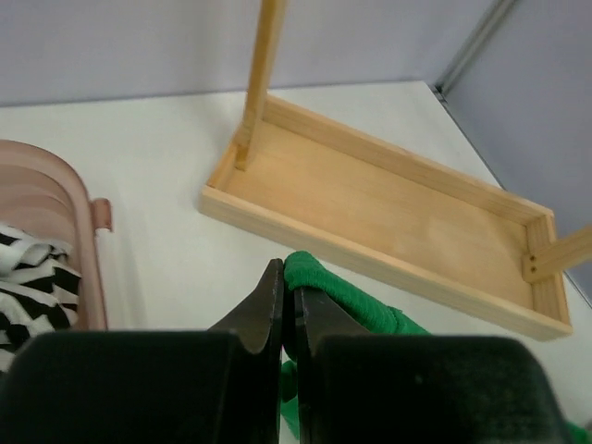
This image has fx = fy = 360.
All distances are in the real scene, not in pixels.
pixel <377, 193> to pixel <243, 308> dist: 55.8 cm
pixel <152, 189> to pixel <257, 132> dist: 17.5 cm
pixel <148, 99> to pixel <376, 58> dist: 45.8 cm
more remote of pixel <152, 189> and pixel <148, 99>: pixel <148, 99>
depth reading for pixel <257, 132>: 52.5 cm
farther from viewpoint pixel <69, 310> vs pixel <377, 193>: pixel <377, 193>
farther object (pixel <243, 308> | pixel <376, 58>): pixel <376, 58>
